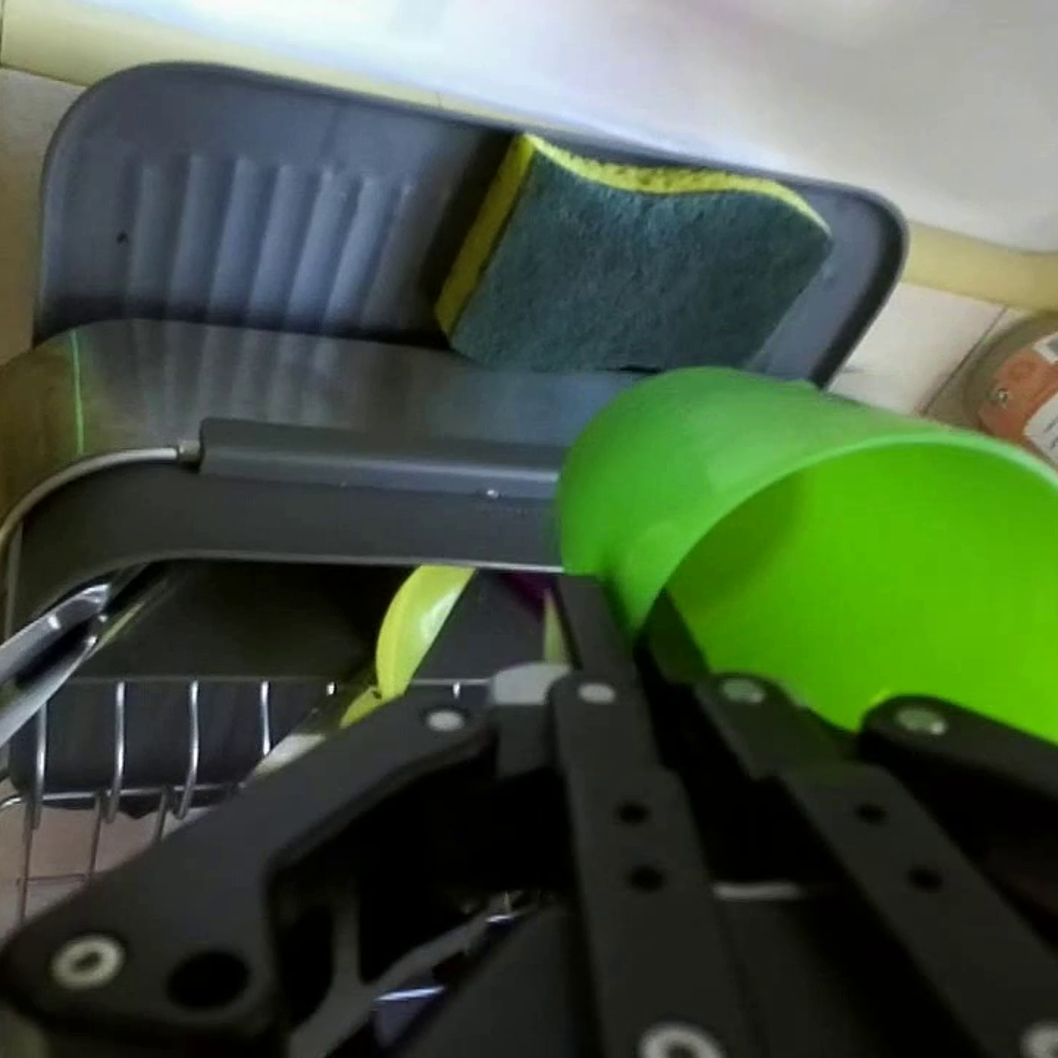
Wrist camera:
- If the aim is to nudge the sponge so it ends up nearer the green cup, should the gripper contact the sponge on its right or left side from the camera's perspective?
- left
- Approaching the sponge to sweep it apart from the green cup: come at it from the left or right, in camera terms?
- right
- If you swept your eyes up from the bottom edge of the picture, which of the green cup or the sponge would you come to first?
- the green cup
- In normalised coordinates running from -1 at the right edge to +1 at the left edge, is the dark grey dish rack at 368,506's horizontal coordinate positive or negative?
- positive
